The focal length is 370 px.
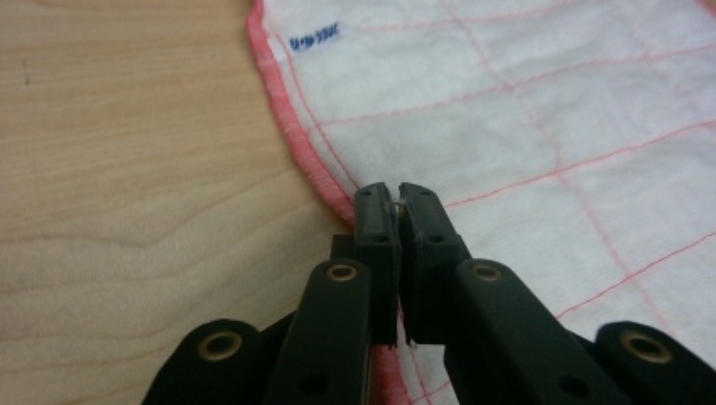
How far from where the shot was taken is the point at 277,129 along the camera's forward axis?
0.129 metres

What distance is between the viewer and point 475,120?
0.148 m

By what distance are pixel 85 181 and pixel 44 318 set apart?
4.0cm

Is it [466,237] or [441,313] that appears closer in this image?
[441,313]

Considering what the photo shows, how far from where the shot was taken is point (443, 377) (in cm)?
8.8

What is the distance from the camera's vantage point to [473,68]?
6.41 inches

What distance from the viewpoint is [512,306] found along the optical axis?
0.202ft

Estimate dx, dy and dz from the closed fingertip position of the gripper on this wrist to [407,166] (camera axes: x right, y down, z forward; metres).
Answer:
(0.008, -0.020, 0.019)

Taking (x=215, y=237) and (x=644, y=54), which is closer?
(x=215, y=237)

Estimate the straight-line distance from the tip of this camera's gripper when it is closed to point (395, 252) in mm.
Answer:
34

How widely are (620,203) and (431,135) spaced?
0.257ft

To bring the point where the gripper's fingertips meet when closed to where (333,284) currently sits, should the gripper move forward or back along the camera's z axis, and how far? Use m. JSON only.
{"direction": "back", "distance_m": 0.044}

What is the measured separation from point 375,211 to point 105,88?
0.347ft

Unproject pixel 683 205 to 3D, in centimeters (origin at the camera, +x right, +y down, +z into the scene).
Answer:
(13.1, 0.1, 14.5)

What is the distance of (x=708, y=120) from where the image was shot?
0.567 ft

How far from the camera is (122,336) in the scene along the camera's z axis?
3.60 inches

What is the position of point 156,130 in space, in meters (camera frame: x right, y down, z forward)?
(-0.066, -0.024, 0.120)

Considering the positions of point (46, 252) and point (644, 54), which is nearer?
point (46, 252)

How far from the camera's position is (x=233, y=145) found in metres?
0.123

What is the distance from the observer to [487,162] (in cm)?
13.9

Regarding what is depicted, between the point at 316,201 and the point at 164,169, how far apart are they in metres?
0.049

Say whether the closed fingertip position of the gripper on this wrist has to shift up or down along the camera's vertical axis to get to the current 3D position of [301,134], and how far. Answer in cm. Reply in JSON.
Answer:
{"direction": "up", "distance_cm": 3.1}

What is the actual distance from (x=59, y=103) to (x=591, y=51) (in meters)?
0.231

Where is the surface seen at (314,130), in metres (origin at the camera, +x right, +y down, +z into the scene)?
(-0.015, -0.026, 0.131)

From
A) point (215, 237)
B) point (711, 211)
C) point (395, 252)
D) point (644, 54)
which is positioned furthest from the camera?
point (644, 54)

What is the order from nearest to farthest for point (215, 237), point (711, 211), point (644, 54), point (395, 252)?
point (395, 252), point (215, 237), point (711, 211), point (644, 54)

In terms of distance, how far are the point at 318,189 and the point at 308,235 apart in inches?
0.65
